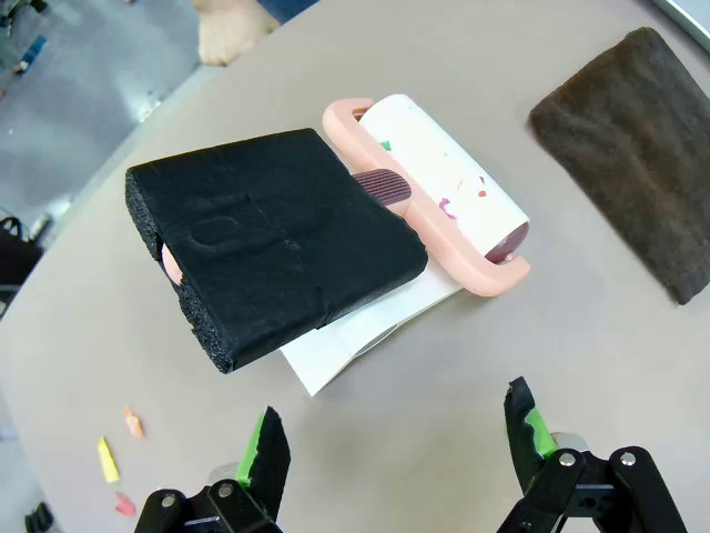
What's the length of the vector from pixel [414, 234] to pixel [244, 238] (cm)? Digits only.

6.5

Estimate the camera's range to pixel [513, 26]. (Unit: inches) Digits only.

10.2

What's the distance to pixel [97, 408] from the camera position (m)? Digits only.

0.270

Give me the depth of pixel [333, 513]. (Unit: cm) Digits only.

22.5

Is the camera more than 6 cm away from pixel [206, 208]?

yes

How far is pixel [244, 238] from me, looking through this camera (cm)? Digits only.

12.5

